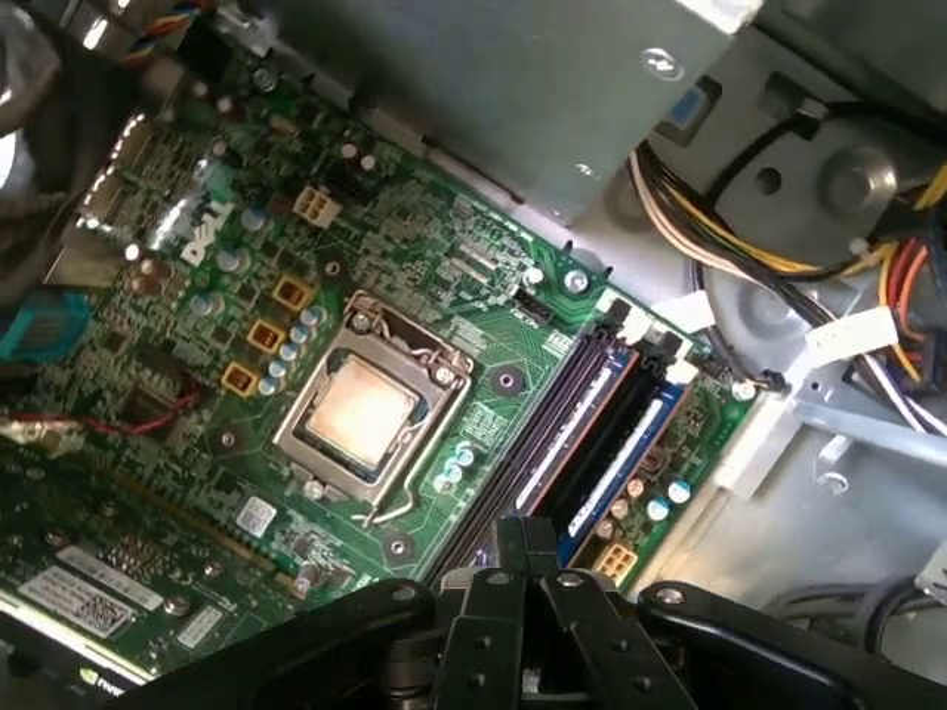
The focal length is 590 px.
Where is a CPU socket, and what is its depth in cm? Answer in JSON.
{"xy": [373, 410], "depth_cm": 21.0}
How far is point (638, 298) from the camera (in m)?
0.218
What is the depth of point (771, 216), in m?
0.215
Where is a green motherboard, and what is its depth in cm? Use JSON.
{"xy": [317, 355], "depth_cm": 21.0}
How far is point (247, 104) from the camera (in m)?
0.207
